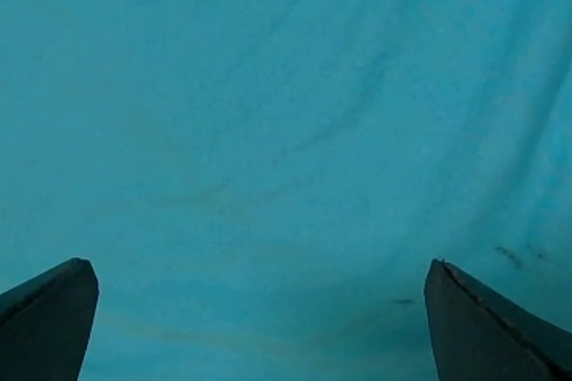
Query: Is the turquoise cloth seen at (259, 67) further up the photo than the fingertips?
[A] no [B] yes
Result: B
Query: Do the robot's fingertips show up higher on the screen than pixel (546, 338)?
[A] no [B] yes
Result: B
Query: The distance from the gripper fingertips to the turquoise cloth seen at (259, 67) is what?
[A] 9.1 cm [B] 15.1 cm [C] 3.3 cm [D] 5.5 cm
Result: B
